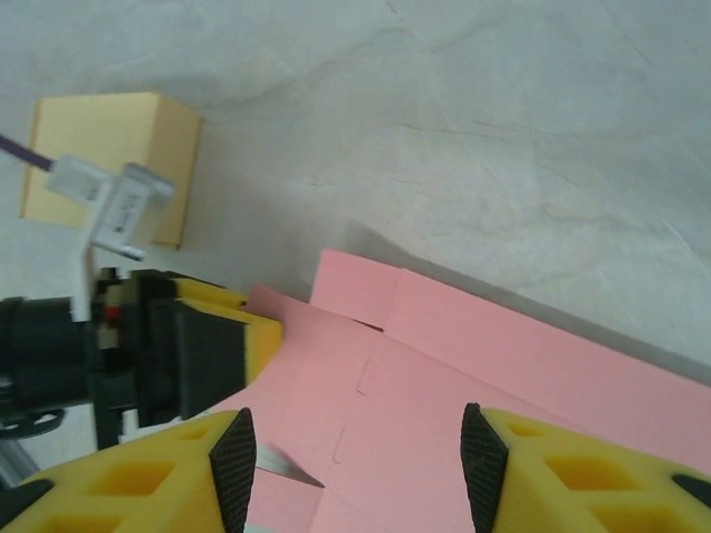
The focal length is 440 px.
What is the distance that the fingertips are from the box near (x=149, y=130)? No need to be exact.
285 mm
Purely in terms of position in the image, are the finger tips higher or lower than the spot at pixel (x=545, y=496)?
higher
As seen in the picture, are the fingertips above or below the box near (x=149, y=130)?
below
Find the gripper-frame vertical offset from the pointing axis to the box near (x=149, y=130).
25 mm up
